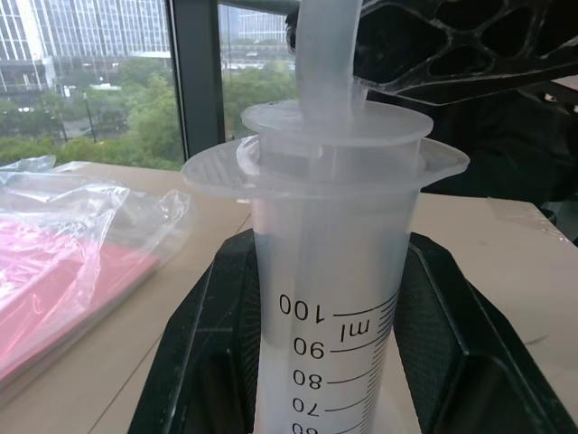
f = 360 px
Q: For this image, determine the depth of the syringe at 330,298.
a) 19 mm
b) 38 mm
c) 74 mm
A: c
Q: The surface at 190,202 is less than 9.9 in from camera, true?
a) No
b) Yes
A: a
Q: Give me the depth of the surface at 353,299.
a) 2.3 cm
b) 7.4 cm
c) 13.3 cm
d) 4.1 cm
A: b
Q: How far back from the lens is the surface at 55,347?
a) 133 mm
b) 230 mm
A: b
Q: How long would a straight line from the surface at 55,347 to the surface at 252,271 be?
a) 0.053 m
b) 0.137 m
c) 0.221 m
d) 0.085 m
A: c
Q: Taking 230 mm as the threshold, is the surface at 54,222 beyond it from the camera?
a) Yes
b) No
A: a
